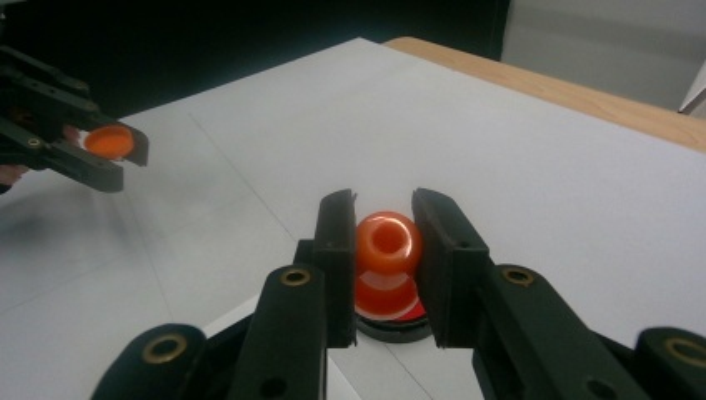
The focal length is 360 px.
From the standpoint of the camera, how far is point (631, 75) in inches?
52.56

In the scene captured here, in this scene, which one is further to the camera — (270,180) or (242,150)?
(242,150)

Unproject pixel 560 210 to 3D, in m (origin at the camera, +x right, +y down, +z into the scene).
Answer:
(0.149, 0.008, 0.258)

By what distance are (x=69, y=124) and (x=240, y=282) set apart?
161 millimetres

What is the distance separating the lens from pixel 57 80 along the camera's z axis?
243mm

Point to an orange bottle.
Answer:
[385,250]

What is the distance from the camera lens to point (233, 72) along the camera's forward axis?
0.543 meters

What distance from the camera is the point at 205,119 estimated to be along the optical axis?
417 mm

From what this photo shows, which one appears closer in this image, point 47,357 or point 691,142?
point 47,357

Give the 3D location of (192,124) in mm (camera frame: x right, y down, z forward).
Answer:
(-182, -86, 411)

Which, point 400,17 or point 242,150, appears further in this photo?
point 400,17

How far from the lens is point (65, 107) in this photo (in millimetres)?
237

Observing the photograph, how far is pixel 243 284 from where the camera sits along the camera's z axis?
23.8cm

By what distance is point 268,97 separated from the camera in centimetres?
44.3

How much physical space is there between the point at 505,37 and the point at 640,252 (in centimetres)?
162.5

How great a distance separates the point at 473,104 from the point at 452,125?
0.051 metres

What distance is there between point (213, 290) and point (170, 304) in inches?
1.09

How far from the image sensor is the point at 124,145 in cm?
22.9
